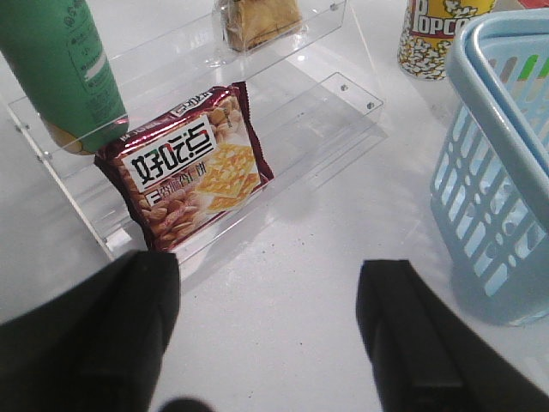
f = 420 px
- the basket or the yellow cup farther away: the yellow cup
- closest to lens, the snack packet at (187, 167) or the green bottle: the green bottle
- estimated width of the snack packet at (187, 167): 13.4 cm
